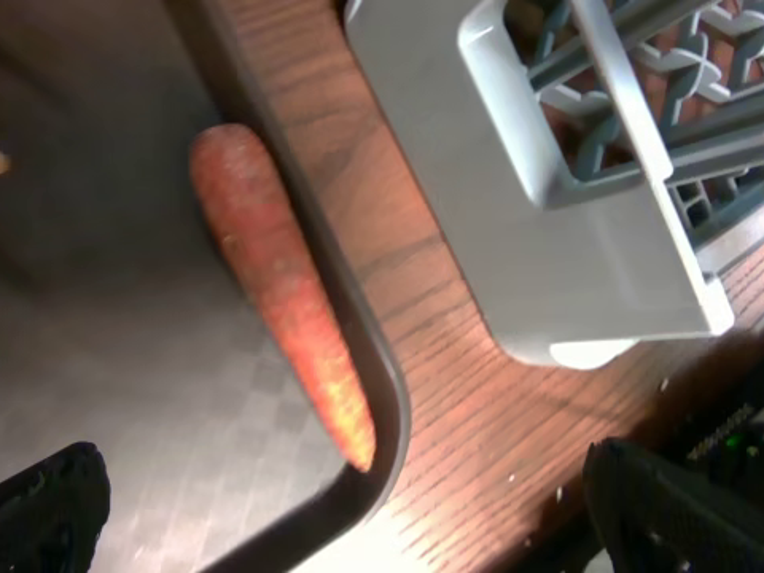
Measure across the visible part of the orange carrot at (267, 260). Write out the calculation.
Physical span ~ 12.4 cm
Edges: (215, 128), (344, 454)
Span in the image = sqrt((344 - 215)**2 + (454 - 128)**2) = 351 px
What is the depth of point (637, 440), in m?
0.250
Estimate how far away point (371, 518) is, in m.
0.191
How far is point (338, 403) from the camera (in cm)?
18.4
